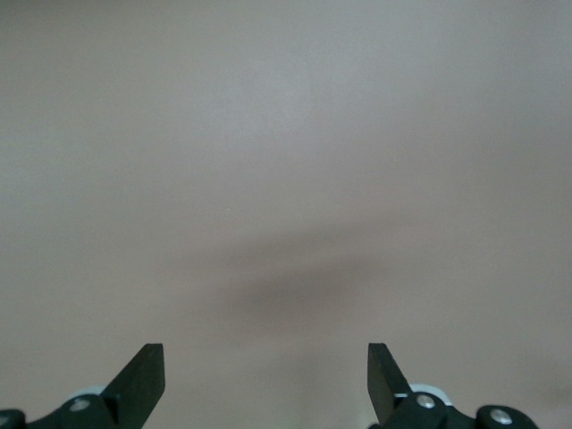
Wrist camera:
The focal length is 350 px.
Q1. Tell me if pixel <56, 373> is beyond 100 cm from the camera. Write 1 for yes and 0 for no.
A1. 0

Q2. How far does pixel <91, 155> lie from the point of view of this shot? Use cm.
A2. The camera is 56.2 cm from pixel <91, 155>.

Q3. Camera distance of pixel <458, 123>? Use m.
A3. 0.549 m.

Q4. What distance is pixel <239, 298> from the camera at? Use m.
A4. Pixel <239, 298> sits about 0.605 m away.

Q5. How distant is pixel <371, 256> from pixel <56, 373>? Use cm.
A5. The distance is about 61.2 cm.

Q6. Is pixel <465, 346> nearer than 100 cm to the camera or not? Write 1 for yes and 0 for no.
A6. 1

